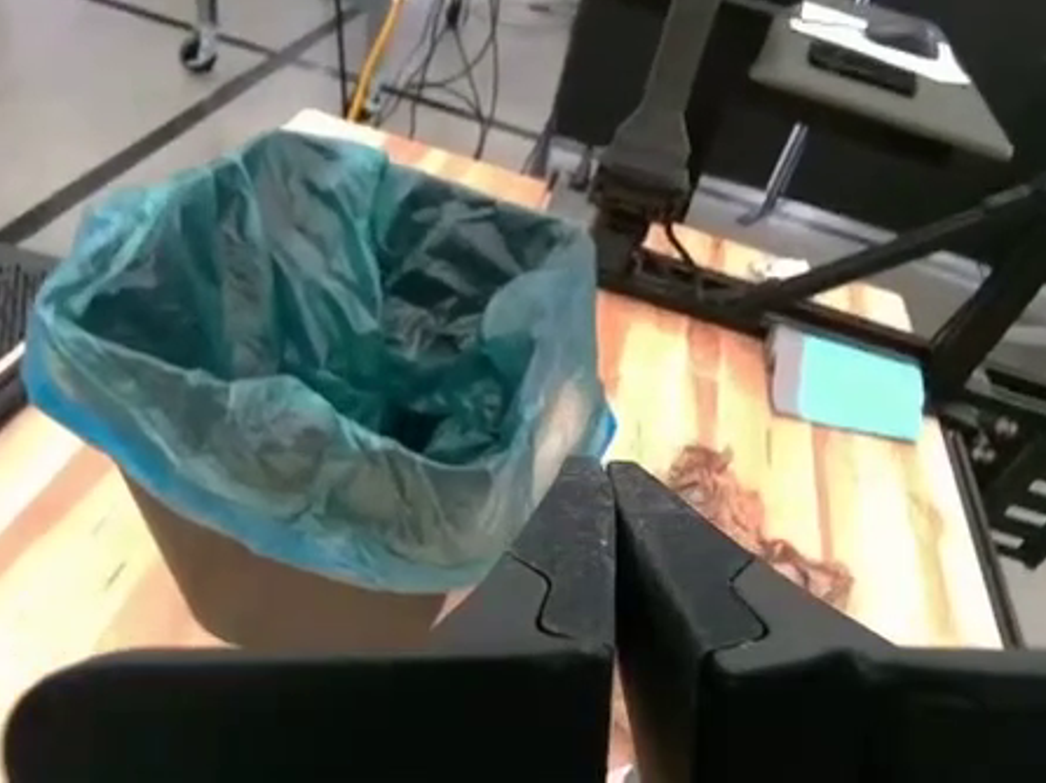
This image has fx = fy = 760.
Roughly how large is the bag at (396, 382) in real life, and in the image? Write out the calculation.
Physical size ~ 23.4 cm
Opposite edges: (68, 257), (585, 454)
Size in the image = sqrt((585 - 68)**2 + (454 - 257)**2) = 553 px
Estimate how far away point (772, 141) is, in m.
2.601
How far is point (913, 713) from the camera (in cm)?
3.6
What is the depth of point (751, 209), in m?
2.712
